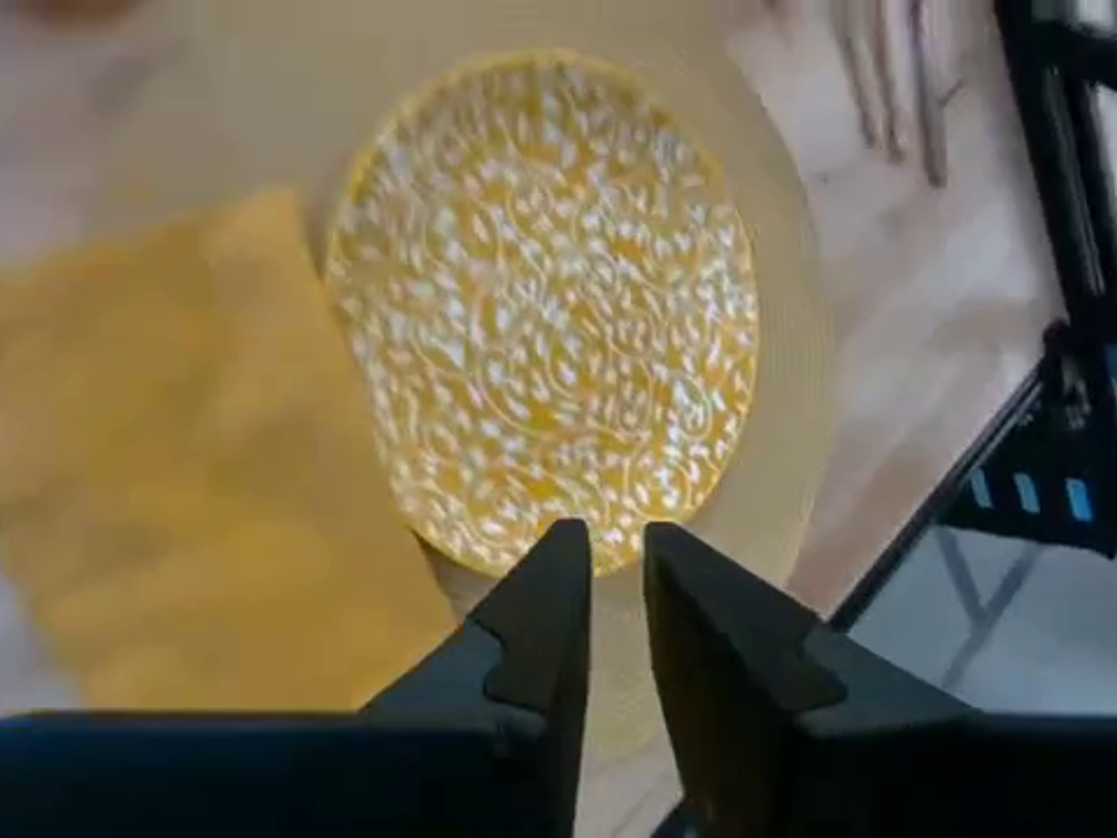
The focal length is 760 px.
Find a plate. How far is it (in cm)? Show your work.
Position in the image: (541, 264)
Opposite edges: (478, 60), (629, 562)
Span in the image = sqrt((629 - 478)^2 + (562 - 60)^2) = 524 px
Actual span: about 21.9 cm
Distance = focal length * actual span / span in the image = 760 * 21.9 / 524 = 31.8 cm
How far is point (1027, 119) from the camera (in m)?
0.536
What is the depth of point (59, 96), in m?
0.228
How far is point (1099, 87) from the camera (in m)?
0.546
